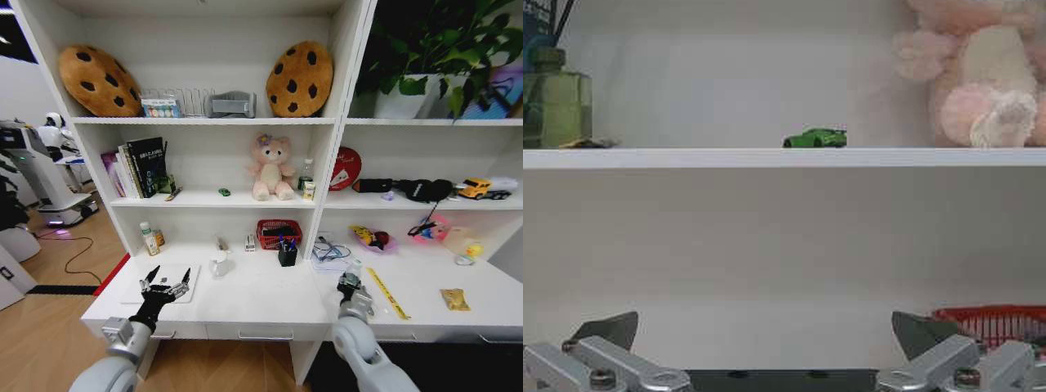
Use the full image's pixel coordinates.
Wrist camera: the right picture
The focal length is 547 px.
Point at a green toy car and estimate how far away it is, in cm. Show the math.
Location: (815, 137)
Edges: (786, 137), (846, 137)
Span in pixels = 846 - 786 = 60 px
Physical span ≈ 7.4 cm
Depth = focal length * physical span / span in pixels = 547 * 7.4 / 60 = 67.5 cm
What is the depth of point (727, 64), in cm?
75.8
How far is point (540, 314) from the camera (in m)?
0.764
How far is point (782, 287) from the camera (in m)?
0.786
